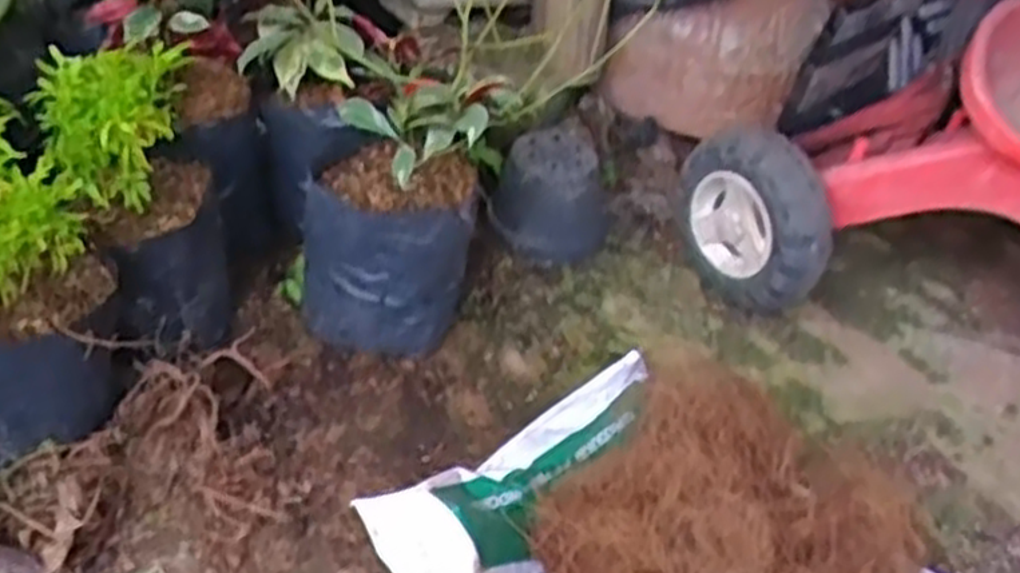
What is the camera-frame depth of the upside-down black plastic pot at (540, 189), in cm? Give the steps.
Edge pixels: (567, 117), (567, 262)
Physical span across the line of sight ≈ 15.9 cm
Span in pixels = 262 − 117 = 145 px
Focal length ≈ 970 px
Depth = focal length × physical span ÷ span in pixels = 970 × 15.9 ÷ 145 = 106.4 cm
